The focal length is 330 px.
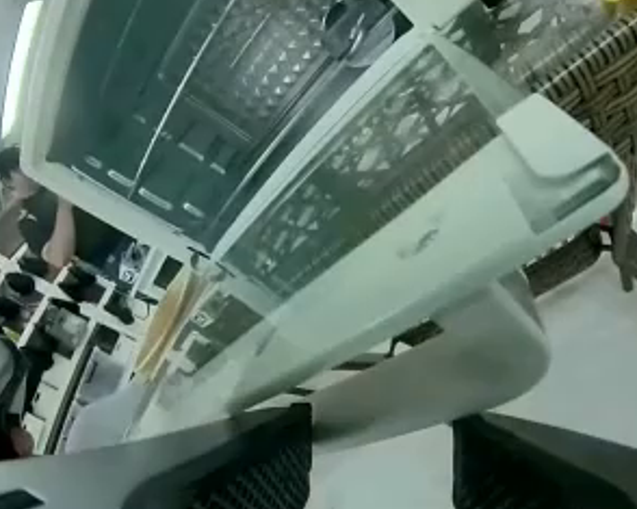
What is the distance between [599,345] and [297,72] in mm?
761

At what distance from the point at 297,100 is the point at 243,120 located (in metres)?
0.100

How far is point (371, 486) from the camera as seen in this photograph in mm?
835

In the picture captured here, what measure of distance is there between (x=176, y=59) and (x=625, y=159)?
1.797 feet

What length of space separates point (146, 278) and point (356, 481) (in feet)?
3.932

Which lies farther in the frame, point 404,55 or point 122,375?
point 122,375

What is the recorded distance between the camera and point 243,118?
50.7cm

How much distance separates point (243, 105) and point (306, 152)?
28.6cm

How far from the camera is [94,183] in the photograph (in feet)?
1.081

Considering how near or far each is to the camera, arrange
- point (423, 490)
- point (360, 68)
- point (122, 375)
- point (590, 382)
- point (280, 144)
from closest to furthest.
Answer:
point (360, 68), point (280, 144), point (590, 382), point (423, 490), point (122, 375)

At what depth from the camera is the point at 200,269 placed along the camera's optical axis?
1.274ft

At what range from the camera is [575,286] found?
0.622 meters

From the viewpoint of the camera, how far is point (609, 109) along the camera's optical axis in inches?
3.89

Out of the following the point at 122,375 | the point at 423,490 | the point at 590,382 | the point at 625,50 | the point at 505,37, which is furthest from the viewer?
the point at 122,375

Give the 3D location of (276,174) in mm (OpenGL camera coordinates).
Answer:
(-40, 74, -300)

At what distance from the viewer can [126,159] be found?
0.369 metres

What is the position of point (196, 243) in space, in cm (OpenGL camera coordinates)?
(-14.3, 1.2, -37.9)

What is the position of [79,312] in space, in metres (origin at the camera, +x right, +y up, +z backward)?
(-1.955, -0.470, -2.435)

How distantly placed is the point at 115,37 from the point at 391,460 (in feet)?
3.472

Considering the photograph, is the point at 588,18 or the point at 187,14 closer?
the point at 588,18

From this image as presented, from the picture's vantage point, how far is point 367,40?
0.862 feet

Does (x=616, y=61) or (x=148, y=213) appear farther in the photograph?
(x=148, y=213)

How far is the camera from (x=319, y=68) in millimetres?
430
